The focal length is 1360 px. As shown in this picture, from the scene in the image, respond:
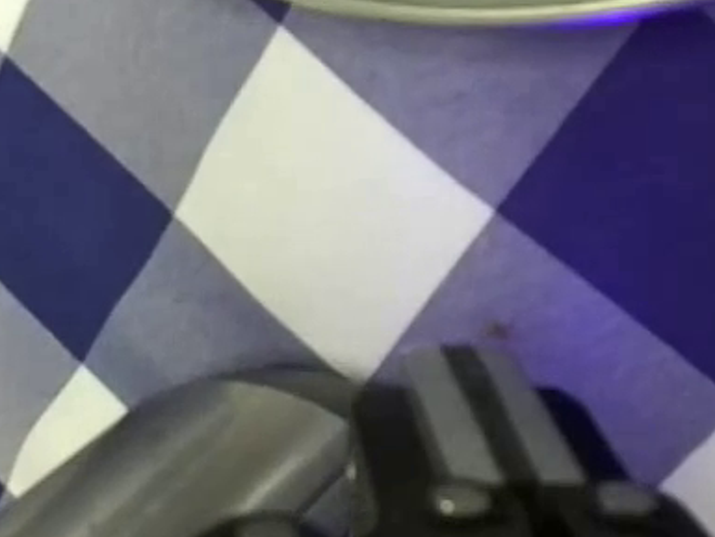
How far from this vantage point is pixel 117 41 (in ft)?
0.78

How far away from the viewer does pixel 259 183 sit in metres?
0.23

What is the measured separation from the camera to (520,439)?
0.488 ft

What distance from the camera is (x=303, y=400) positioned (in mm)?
214

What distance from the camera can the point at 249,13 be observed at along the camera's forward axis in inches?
8.83

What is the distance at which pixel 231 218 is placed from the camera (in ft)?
0.78

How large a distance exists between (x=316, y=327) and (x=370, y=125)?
38mm

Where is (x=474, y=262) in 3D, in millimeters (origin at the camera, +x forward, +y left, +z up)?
(219, -18, 1)

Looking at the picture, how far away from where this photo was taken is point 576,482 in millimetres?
141

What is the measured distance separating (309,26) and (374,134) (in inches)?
0.80

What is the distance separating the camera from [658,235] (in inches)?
8.04

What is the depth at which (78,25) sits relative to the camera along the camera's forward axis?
241 millimetres

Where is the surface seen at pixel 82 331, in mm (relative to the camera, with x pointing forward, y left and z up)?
(263, 54, -12)

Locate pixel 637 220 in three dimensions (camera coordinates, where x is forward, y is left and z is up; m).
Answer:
(0.205, -0.040, 0.007)
